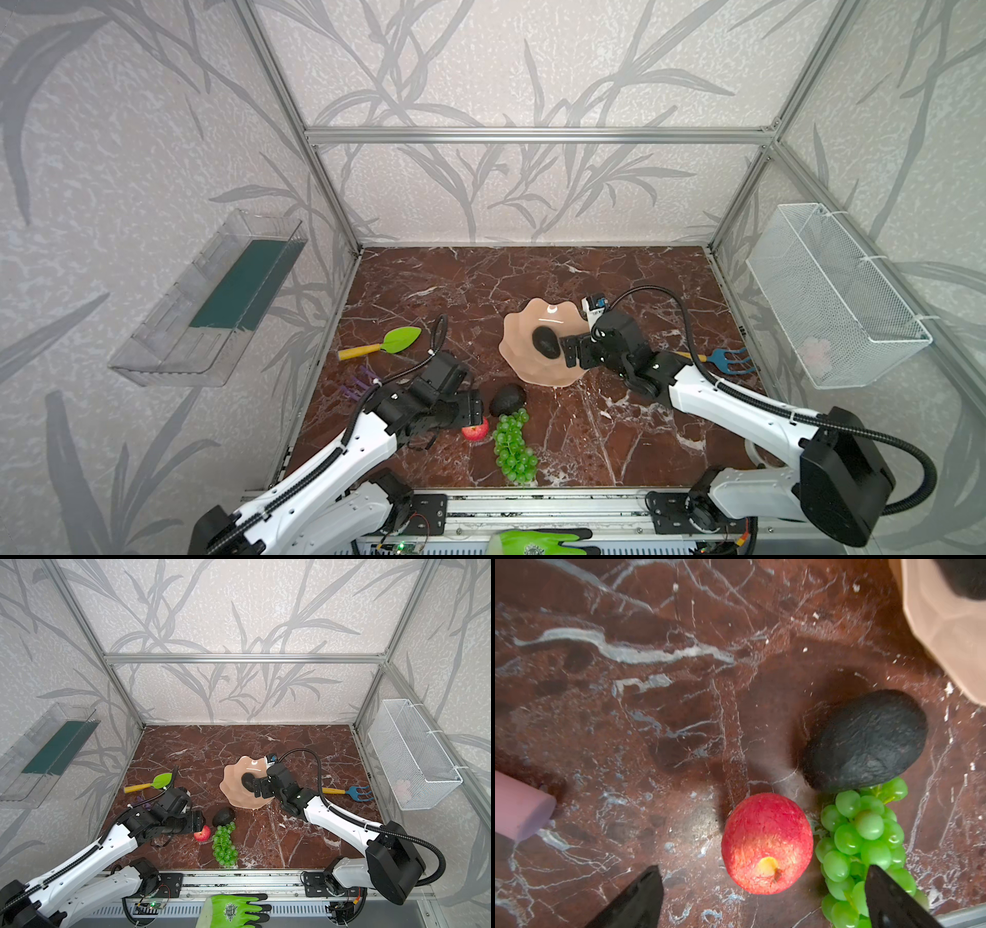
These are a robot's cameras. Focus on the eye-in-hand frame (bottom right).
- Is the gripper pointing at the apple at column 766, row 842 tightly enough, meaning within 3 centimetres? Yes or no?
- yes
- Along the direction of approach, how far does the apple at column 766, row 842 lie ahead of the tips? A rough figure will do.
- ~4 centimetres
